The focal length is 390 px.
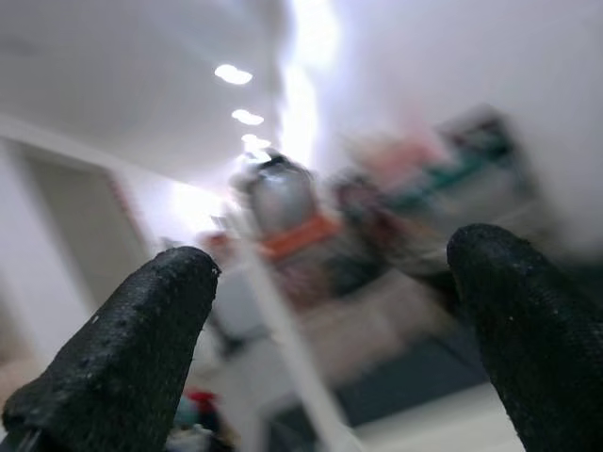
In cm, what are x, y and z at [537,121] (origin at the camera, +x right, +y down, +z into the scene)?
(48.4, -21.8, 80.7)

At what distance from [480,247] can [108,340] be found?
0.074 meters

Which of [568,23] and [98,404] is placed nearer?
[98,404]

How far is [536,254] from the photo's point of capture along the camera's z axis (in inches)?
3.00

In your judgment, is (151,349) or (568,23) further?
(568,23)

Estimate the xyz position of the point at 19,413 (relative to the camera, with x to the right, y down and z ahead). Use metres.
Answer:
(-0.039, 0.025, 0.051)

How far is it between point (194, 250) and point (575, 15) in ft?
3.136

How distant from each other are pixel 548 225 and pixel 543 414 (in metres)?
0.885

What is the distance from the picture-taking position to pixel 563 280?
0.068 meters

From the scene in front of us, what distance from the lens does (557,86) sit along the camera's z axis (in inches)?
30.22

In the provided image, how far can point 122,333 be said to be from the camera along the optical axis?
0.200ft

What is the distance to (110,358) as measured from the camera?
0.057m

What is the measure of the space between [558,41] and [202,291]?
0.943 m

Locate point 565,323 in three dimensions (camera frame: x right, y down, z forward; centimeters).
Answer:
(4.1, 1.6, 6.1)

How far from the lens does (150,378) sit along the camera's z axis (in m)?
0.065

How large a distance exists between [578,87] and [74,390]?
931mm

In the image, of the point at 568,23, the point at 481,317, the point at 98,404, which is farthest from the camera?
the point at 568,23

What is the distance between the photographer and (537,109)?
802mm

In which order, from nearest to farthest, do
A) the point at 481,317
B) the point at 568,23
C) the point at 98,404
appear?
the point at 98,404
the point at 481,317
the point at 568,23

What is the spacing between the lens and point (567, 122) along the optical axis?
759 millimetres

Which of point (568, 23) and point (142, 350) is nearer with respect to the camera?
point (142, 350)

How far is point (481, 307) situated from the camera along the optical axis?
0.269 feet
